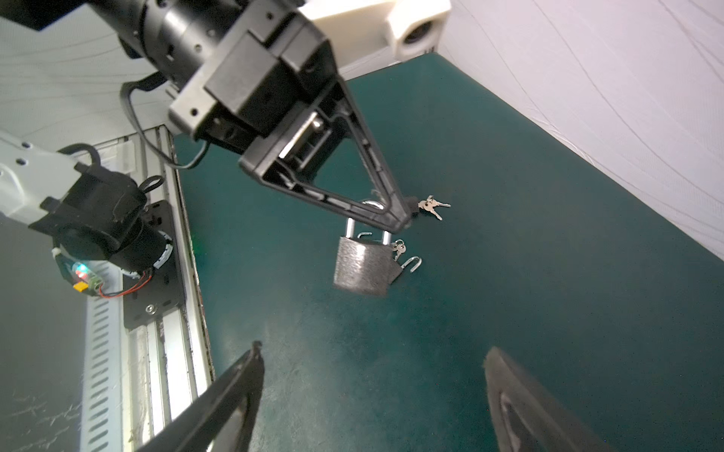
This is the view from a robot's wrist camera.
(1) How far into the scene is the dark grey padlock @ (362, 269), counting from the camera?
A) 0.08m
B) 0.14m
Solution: B) 0.14m
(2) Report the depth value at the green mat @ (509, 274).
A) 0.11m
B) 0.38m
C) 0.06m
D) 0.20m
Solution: B) 0.38m
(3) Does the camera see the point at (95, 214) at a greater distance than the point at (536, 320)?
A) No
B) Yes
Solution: A) No
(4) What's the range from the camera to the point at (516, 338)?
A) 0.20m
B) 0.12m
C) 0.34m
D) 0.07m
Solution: C) 0.34m
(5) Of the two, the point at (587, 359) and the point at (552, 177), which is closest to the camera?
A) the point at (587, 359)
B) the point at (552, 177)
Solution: A) the point at (587, 359)
